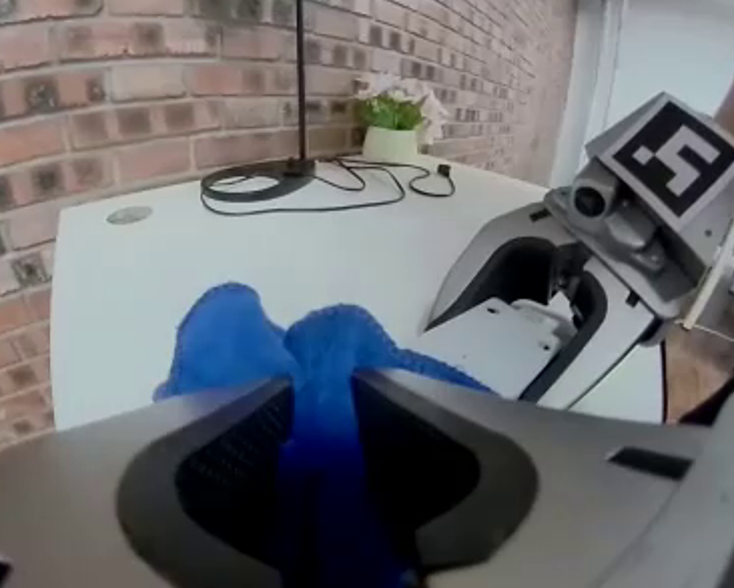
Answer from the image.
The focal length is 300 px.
(1) By what amount is the spot at [562, 59] deeper than the spot at [291, 277]?
Solution: About 170.9 centimeters.
(2) By what amount is the spot at [351, 47] deeper than the spot at [540, 225]?
Solution: About 32.6 centimeters.
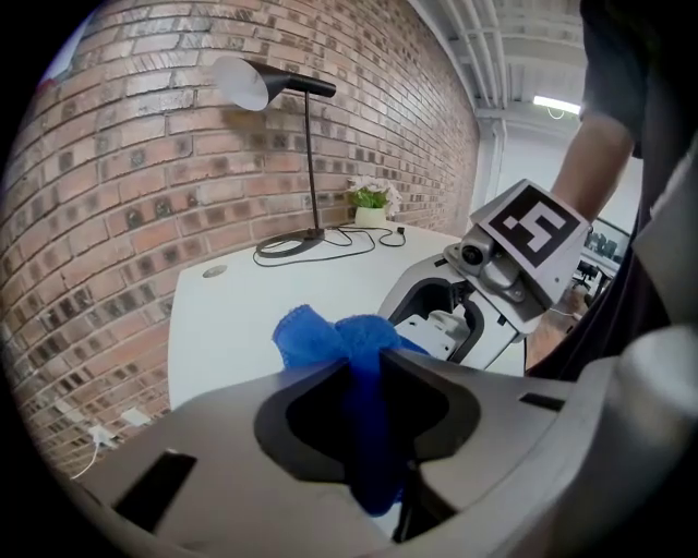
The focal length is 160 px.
(3) By what amount is the spot at [371, 222] deeper than the spot at [375, 363]?
Solution: About 51.8 centimeters.
